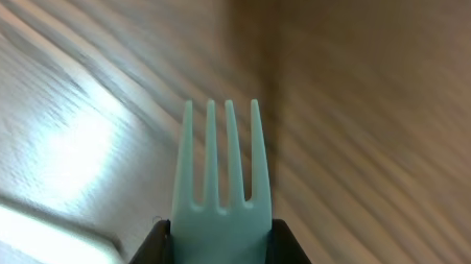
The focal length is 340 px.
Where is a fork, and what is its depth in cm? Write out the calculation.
Pixel: (219, 234)
Edge pixels: (172, 203), (271, 203)
Size in pixels = 271 - 172 = 99 px
True size ~ 2.7 cm
Distance from the camera = focal length * true size / size in pixels = 340 * 2.7 / 99 = 9.3 cm
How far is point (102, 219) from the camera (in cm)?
19.2
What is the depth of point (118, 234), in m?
0.196
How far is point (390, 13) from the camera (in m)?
0.160
